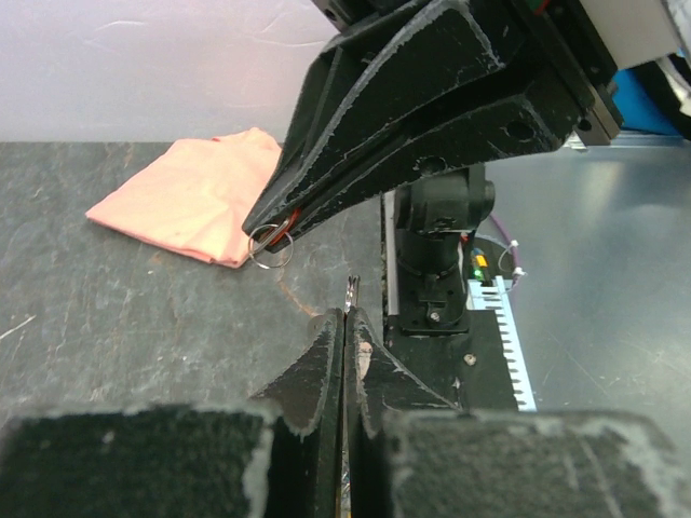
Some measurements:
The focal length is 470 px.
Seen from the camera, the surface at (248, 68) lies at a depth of 69.1 cm.
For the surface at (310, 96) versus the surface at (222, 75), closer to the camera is the surface at (310, 96).
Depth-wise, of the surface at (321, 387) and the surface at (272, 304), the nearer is the surface at (321, 387).
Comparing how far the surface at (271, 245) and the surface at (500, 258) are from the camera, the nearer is the surface at (271, 245).
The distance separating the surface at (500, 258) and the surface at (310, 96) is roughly 40.4 cm.
